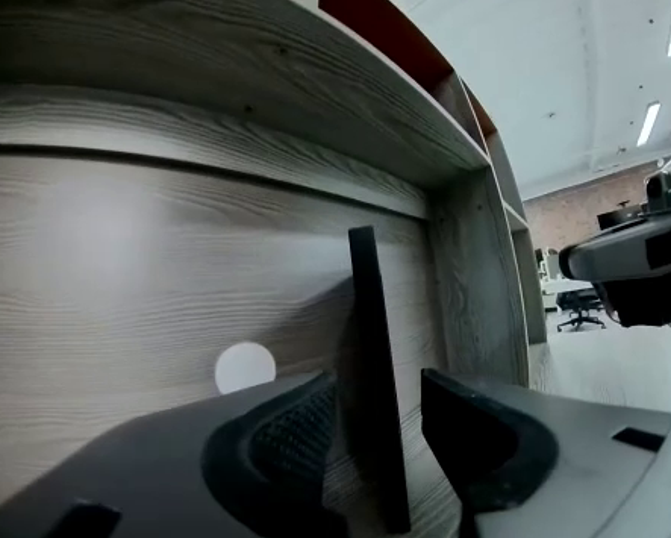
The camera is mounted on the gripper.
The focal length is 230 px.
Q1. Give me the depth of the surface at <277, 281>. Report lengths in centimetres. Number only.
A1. 21

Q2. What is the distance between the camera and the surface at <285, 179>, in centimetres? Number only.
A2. 22

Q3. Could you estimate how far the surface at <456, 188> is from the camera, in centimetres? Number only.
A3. 33

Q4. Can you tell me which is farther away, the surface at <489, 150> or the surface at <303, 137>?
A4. surface at <489, 150>

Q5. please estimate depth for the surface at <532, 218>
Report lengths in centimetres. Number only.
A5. 421

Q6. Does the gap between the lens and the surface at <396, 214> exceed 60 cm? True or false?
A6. False.

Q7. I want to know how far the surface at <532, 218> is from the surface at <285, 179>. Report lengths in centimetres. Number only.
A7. 632

